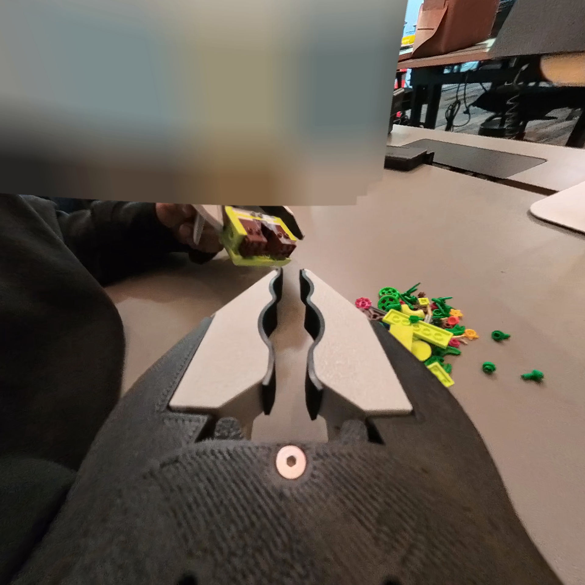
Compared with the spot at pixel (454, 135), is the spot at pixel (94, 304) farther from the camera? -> no
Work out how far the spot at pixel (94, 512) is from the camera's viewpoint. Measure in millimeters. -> approx. 46 mm
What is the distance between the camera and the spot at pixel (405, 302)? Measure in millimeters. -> approx. 222 mm
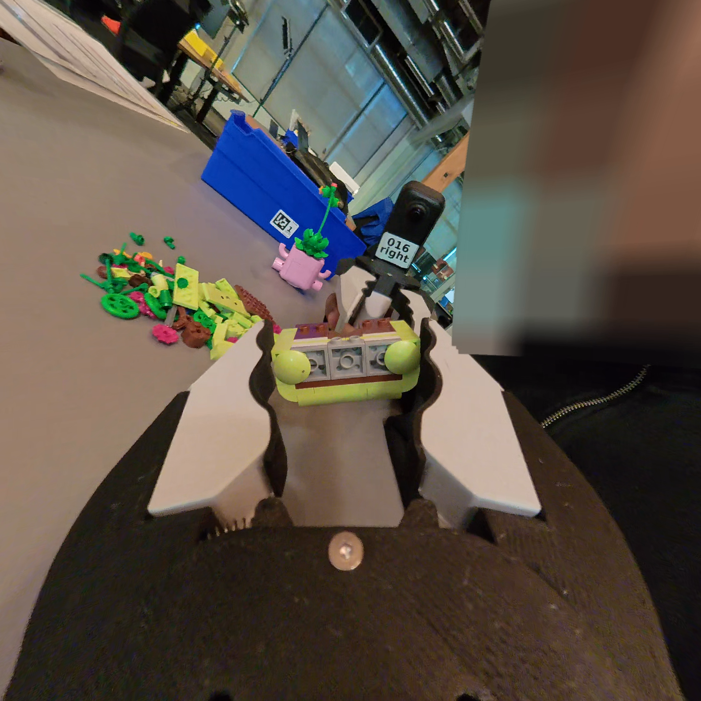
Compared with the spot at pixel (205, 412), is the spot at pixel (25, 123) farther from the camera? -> yes
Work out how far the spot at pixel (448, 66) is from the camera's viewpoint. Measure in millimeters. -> approx. 3861 mm
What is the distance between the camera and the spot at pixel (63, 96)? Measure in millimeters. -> approx. 304 mm
